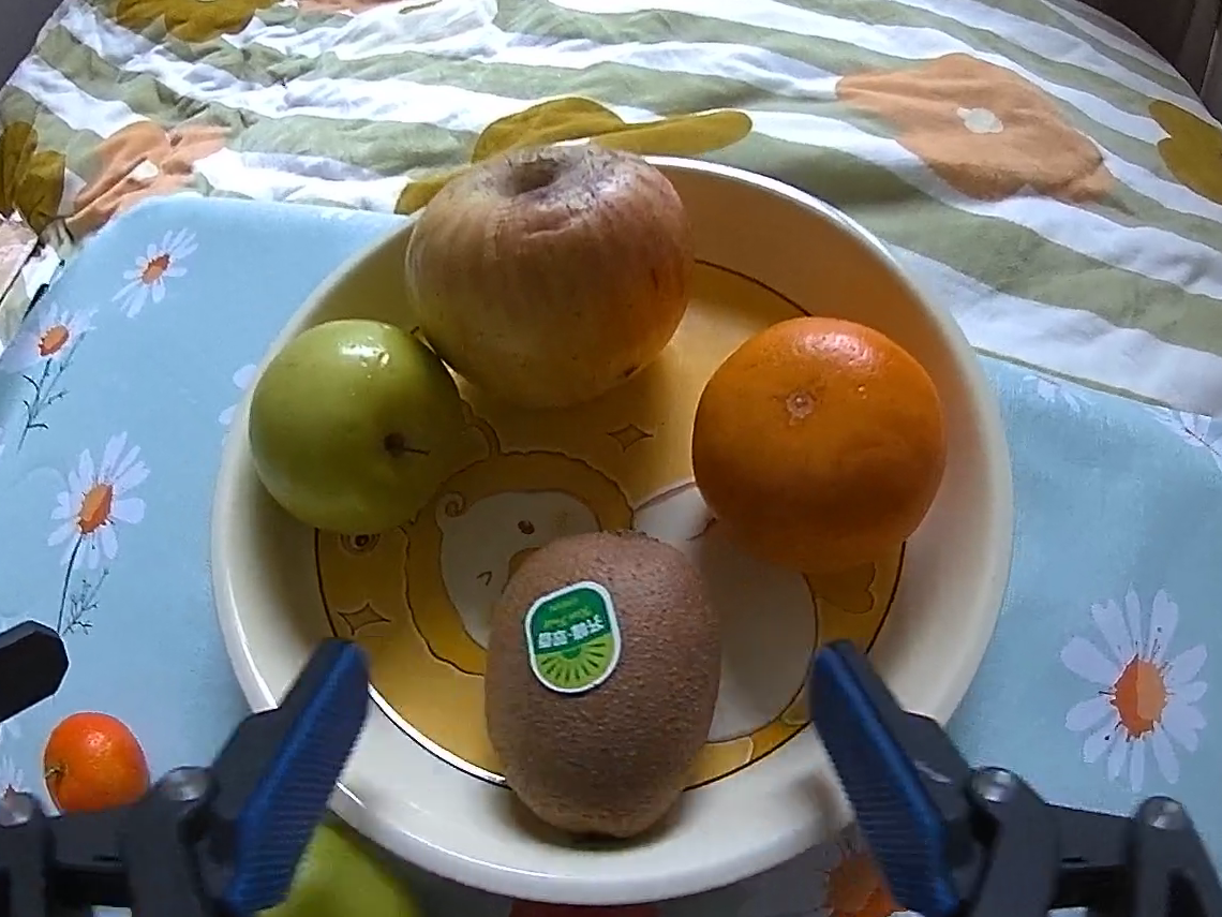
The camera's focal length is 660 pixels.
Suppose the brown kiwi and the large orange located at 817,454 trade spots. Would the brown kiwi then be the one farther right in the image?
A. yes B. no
A. yes
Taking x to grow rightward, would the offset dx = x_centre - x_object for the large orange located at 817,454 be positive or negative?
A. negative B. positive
A. negative
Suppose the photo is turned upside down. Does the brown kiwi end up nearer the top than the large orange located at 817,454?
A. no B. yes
B. yes
